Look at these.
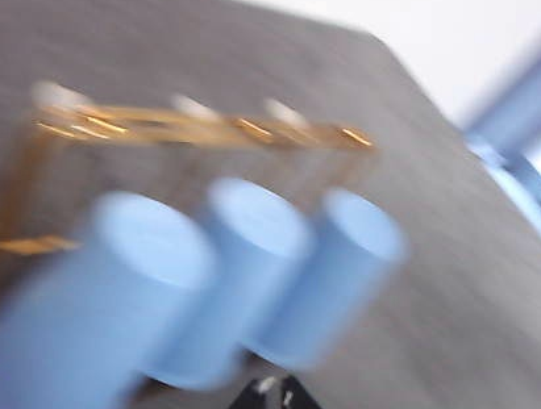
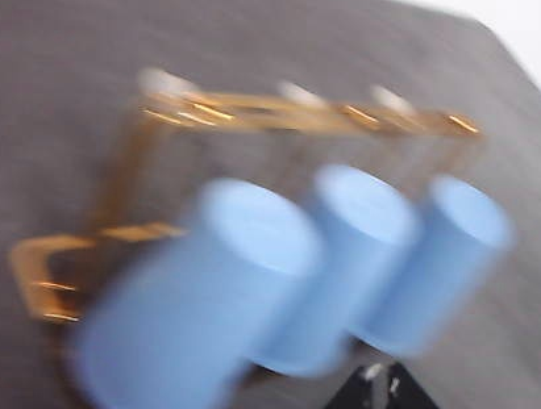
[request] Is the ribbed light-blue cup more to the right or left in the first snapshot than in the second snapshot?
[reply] Left
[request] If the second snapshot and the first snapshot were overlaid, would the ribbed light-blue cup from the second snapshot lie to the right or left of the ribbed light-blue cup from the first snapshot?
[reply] Right
